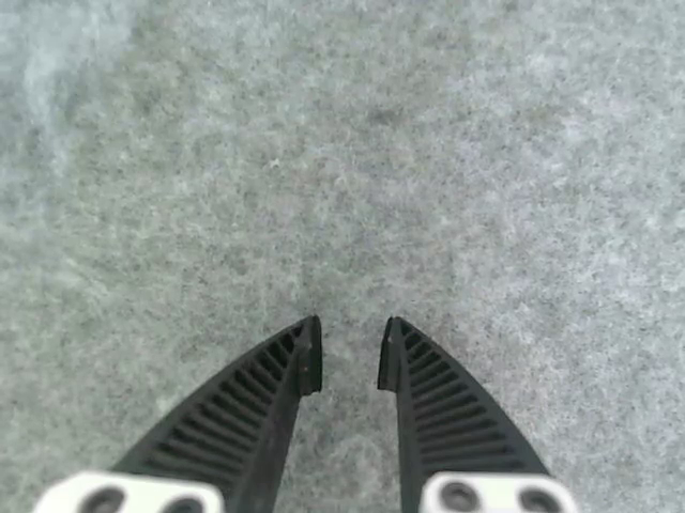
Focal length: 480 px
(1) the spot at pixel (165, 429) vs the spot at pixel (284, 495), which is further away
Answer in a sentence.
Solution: Comparing the spot at pixel (165, 429) with the spot at pixel (284, 495), the object at greater depth is the spot at pixel (284, 495).
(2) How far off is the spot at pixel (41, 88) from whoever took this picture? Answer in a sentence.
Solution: Relative to the camera, the spot at pixel (41, 88) sits at a depth of 129 mm.
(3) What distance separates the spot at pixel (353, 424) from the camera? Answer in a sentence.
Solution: Measured from the camera, the spot at pixel (353, 424) is 135 mm away.
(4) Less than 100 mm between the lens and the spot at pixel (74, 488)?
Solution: Yes.
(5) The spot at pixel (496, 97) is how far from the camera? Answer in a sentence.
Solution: The camera is separated from the spot at pixel (496, 97) by 150 mm.
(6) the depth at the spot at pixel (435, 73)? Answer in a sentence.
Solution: Seen from the camera, the spot at pixel (435, 73) lies at a depth of 147 mm.
